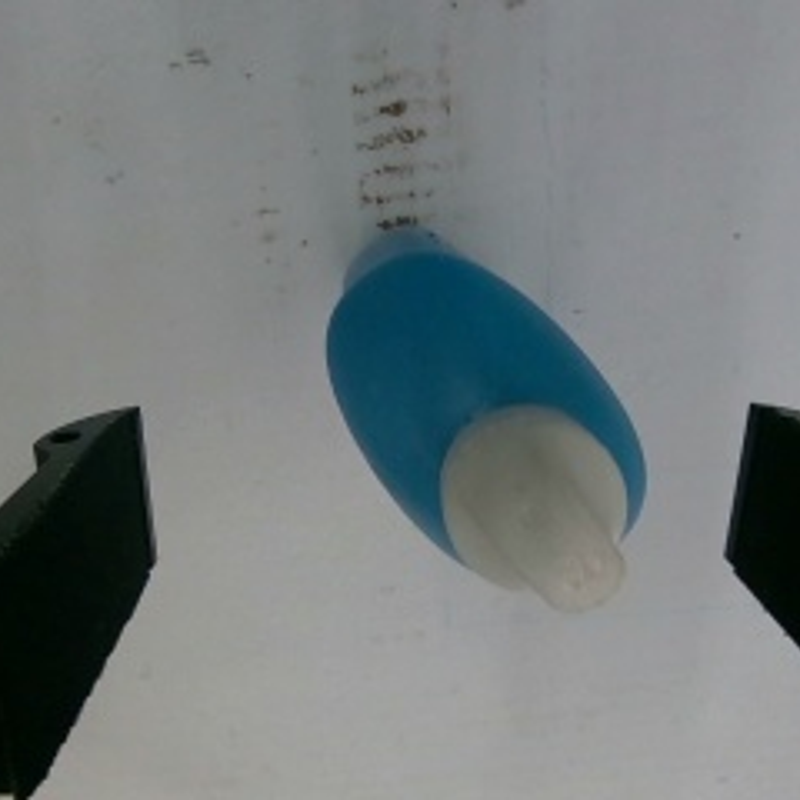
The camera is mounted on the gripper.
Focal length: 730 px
[request] Could you tell me the width of the blue bottle located at (478, 405)?
A. 5 centimetres
B. 2 centimetres
[reply] A
[request] Could you tell me whether the white cap would fit into a gap 1 centimetre wide?
A. No
B. Yes
[reply] A
[request] please estimate depth for the blue bottle located at (478, 405)
A. 21 centimetres
B. 14 centimetres
[reply] B
